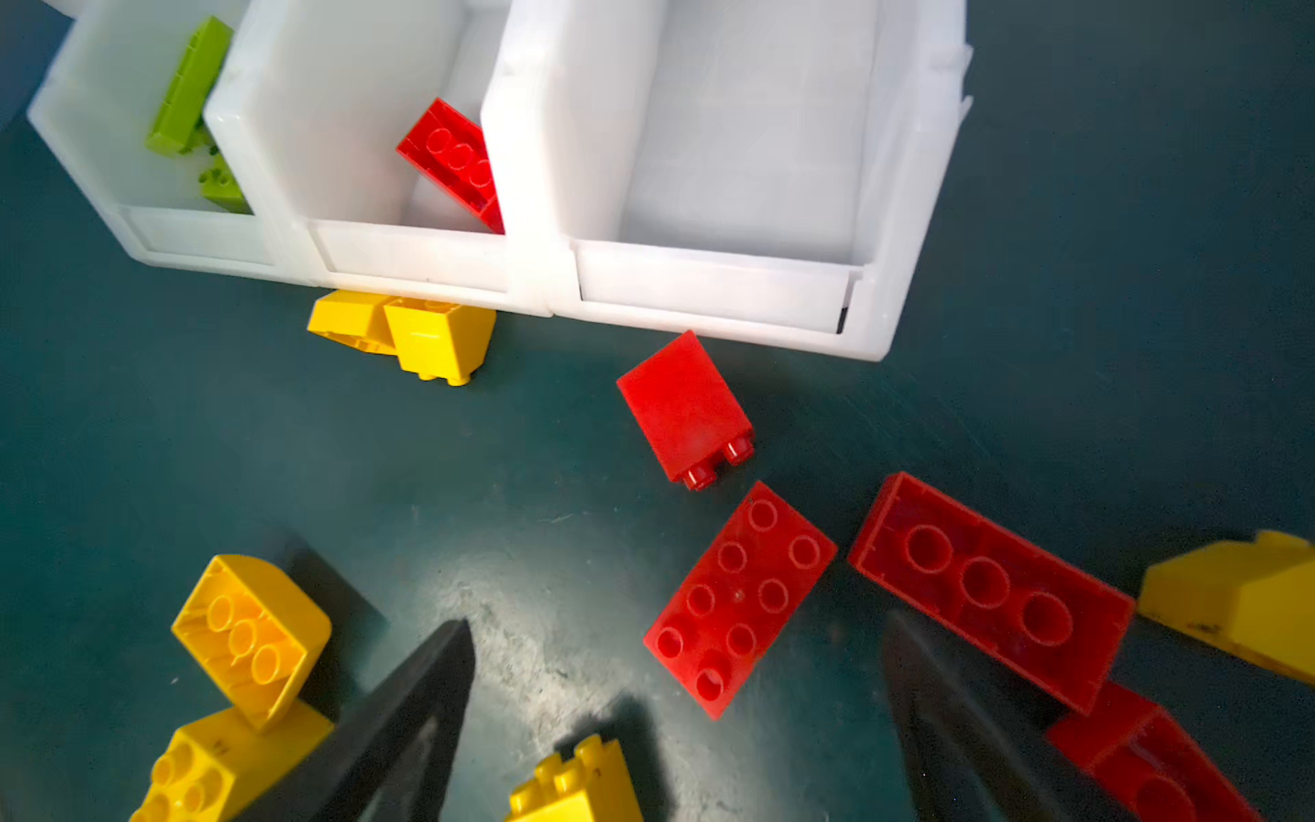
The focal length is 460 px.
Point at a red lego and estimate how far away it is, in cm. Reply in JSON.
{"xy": [755, 575], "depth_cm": 15.4}
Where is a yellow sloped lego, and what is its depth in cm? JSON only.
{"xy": [253, 629], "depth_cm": 18.6}
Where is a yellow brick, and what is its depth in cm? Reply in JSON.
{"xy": [582, 789], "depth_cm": 13.7}
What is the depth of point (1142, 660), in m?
0.142
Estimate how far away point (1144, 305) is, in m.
0.160
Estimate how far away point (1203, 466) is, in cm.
14.7
